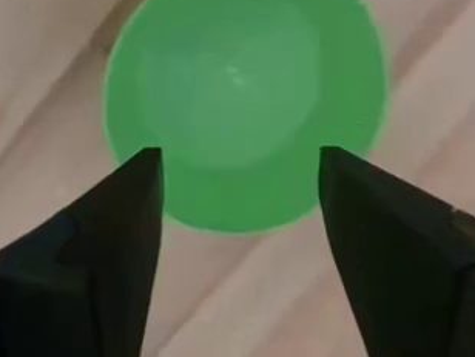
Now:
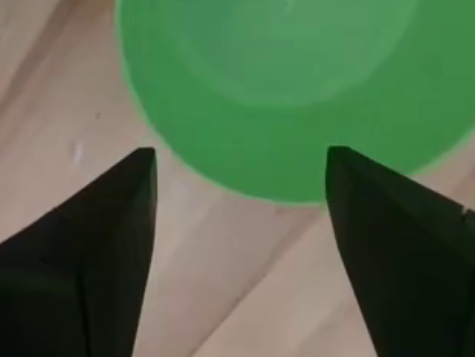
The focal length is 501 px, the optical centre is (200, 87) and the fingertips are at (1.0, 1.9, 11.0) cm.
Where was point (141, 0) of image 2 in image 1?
[120, 84]
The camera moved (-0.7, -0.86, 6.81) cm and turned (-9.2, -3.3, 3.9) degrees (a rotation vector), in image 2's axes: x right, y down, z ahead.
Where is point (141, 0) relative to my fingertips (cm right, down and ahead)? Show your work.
Same point in image 1: (120, 84)
Lens distortion: small
With the camera's turn undone = (120, 84) rotated by (9.2, 3.3, -3.9) degrees = (146, 8)
Disparity in y = 8 - 0 = 8 px, too small to triangulate
Depth by eye: about 14.8 cm
Right of the camera = (x - centre x) * depth / focal length = (141 - 200) * 14.8 / 501 = -1.7 cm
Down from the camera = (y - centre y) * depth / focal length = (0 - 87) * 14.8 / 501 = -2.6 cm
From the fingertips = (right, down, depth) - fingertips = (-1.7, -2.6, 14.8) - (1.0, 1.9, 11.0) = (-2.7, -4.5, 3.8) cm
Would the fingertips close on that exact spot? no
